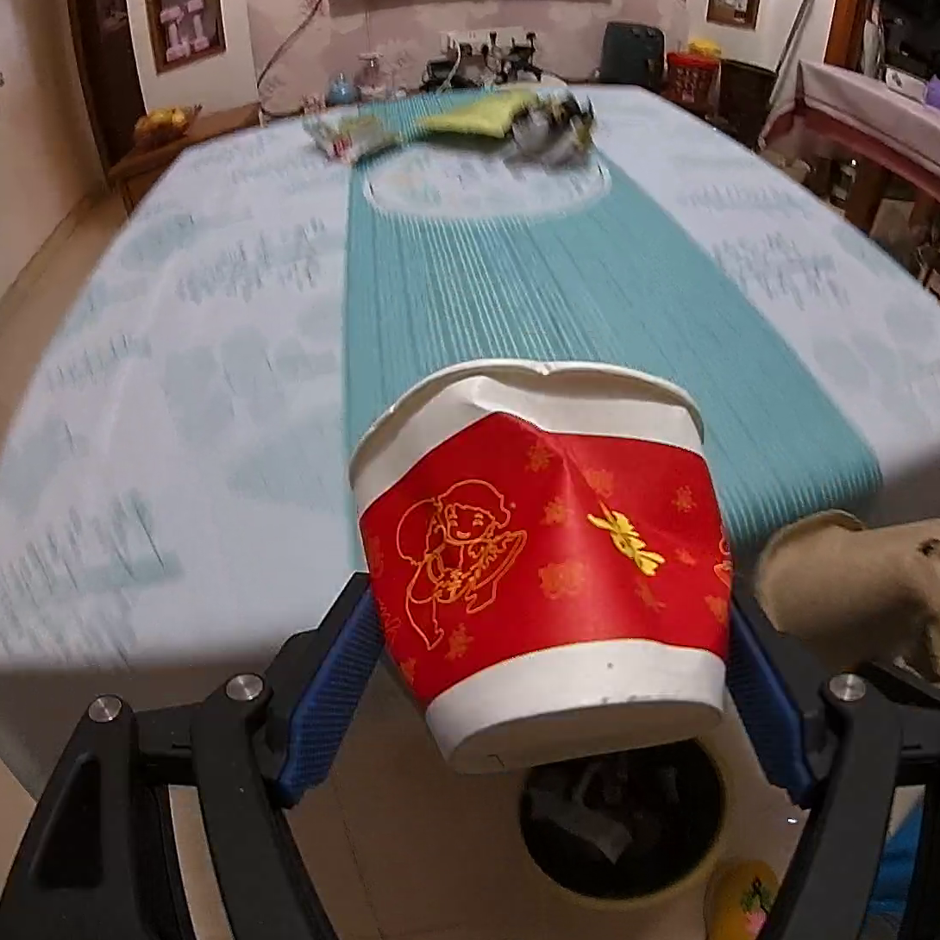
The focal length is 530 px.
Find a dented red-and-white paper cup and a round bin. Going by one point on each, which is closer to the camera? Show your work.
Dented red-and-white paper cup: pixel (542, 557), depth ≈ 8.3 cm
Round bin: pixel (619, 833), depth ≈ 58.4 cm
Compare the depths: 8.3 < 58.4
Closer to the camera: dented red-and-white paper cup
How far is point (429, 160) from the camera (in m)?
0.440
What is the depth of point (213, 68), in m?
1.440
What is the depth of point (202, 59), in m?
1.384
